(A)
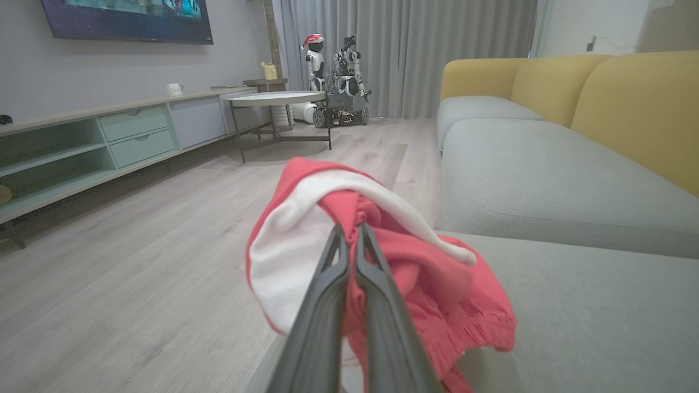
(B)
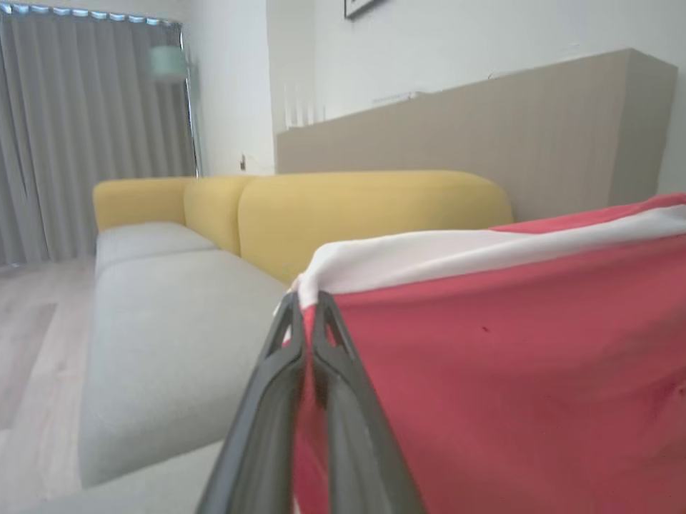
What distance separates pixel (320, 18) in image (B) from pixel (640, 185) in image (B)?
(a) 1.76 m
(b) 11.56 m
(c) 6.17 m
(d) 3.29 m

(a) 1.76 m

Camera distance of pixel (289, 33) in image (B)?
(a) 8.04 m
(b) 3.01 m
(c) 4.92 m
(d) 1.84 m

(d) 1.84 m

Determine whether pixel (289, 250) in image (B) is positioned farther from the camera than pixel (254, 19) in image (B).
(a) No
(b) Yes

(a) No

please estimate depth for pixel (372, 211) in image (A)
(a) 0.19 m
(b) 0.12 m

(b) 0.12 m

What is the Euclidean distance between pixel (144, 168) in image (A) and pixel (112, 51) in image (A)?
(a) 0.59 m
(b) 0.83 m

(b) 0.83 m

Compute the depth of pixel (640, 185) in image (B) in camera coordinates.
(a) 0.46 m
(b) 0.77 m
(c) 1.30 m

(b) 0.77 m

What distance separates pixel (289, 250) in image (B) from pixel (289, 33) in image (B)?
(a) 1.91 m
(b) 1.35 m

(b) 1.35 m

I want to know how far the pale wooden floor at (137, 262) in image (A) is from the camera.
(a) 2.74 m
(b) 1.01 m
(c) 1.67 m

(b) 1.01 m

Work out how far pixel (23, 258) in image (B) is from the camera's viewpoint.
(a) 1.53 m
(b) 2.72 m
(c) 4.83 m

(b) 2.72 m

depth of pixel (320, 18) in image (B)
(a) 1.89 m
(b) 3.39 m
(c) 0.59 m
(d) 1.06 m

(a) 1.89 m

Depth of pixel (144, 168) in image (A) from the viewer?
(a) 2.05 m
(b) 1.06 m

(a) 2.05 m

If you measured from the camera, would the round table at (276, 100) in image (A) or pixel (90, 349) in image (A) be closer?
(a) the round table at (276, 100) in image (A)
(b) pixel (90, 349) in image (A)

(b) pixel (90, 349) in image (A)

